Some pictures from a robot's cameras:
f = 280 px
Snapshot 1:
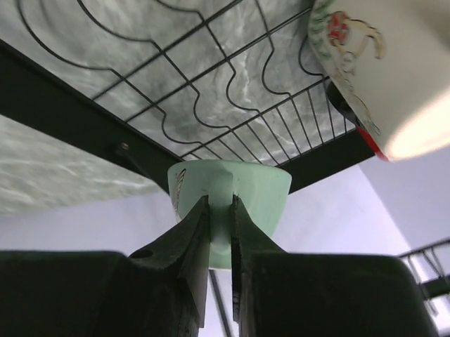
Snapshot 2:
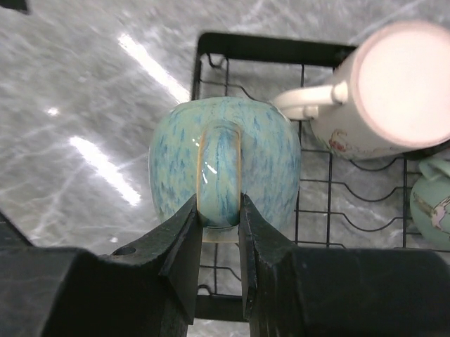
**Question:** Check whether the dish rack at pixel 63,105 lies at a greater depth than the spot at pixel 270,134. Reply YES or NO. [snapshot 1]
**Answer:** NO.

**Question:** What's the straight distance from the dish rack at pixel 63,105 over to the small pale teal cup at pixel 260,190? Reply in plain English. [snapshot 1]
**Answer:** Approximately 13.9 cm.

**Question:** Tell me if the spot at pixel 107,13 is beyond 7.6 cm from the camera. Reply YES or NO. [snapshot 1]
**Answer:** YES.

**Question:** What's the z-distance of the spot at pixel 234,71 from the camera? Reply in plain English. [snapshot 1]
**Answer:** I'd say 23.3 cm.

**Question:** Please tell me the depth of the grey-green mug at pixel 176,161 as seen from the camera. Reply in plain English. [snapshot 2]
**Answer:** The grey-green mug at pixel 176,161 sits about 15.6 cm away.

